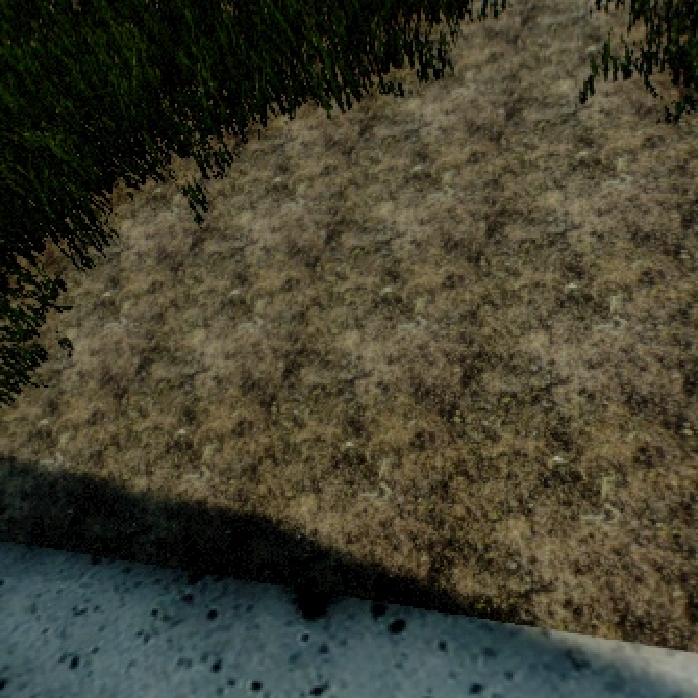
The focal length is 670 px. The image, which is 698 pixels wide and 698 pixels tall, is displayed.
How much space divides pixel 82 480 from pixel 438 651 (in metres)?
2.22

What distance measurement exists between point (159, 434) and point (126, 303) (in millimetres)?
1156

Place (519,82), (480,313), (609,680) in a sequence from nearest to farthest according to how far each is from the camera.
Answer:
(609,680), (480,313), (519,82)

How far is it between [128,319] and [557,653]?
323cm

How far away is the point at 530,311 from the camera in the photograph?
3496 millimetres

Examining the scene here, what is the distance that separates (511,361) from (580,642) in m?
1.37

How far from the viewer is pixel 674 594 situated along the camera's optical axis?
8.26 feet

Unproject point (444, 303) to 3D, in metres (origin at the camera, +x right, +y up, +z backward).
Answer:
(0.52, 0.24, -3.69)

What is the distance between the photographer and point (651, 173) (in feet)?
12.5

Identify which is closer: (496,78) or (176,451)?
(176,451)

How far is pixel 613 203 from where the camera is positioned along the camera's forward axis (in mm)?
3763

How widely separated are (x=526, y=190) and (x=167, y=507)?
271 centimetres

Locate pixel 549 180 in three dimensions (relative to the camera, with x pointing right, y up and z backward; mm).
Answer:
(1162, 965, -4007)

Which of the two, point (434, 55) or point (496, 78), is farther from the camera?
point (434, 55)

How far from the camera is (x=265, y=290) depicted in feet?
13.6

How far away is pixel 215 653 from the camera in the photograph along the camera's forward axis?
9.07 ft

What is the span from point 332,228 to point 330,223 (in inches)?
1.8

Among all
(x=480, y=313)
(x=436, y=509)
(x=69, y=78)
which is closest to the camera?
(x=436, y=509)

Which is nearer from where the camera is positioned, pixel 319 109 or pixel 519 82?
pixel 519 82

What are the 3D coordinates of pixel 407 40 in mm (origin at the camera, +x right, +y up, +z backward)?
(399, 2115, -4844)

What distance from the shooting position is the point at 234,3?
5.98m

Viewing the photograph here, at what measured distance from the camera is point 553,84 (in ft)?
14.8

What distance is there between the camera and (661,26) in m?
4.39
